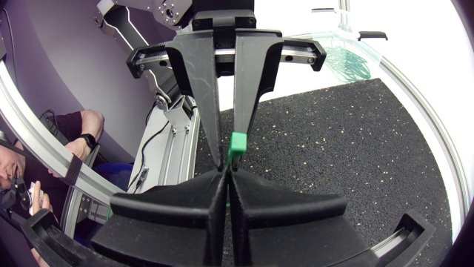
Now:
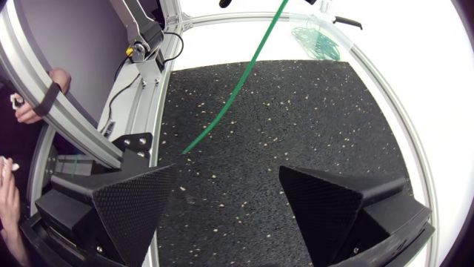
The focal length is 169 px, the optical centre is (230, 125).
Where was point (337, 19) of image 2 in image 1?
[361, 35]
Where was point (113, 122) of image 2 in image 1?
[147, 169]
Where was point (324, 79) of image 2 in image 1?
[358, 106]
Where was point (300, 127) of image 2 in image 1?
[337, 167]
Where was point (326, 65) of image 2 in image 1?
[359, 87]
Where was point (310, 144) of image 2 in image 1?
[348, 186]
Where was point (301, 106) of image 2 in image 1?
[337, 143]
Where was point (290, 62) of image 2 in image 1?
[322, 92]
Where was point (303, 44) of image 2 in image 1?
[332, 67]
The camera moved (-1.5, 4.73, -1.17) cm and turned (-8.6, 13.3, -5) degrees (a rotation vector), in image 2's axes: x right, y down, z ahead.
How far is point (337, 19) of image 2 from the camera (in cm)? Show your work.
Match in image 1: (361, 35)
Lens distortion: too large to triangulate
Depth by eye ≈ 30.7 cm
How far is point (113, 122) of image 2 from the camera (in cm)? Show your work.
Match in image 1: (147, 169)
Lens distortion: too large to triangulate
Depth by eye ≈ 38.2 cm
